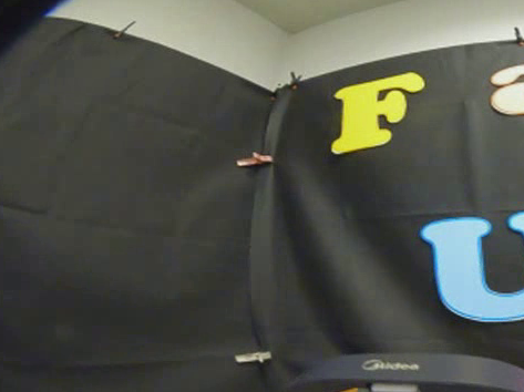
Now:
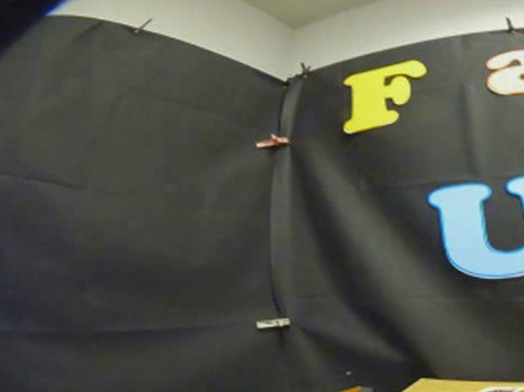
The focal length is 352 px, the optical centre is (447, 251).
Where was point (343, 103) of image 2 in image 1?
[333, 119]
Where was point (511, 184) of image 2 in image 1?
[514, 219]
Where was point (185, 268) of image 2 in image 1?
[160, 298]
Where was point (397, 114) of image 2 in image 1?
[390, 134]
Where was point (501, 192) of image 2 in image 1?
[502, 227]
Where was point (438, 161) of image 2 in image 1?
[433, 189]
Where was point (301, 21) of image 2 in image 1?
[297, 26]
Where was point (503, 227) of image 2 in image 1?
[503, 267]
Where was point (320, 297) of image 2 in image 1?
[303, 330]
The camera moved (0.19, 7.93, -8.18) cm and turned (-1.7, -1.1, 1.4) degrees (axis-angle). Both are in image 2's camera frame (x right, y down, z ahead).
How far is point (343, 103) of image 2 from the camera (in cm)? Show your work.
Same point in image 1: (333, 119)
Lens distortion: too large to triangulate
Depth ≈ 104.9 cm
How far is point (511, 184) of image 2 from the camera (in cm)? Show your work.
Same point in image 1: (514, 219)
Lens distortion: too large to triangulate
Depth ≈ 88.5 cm
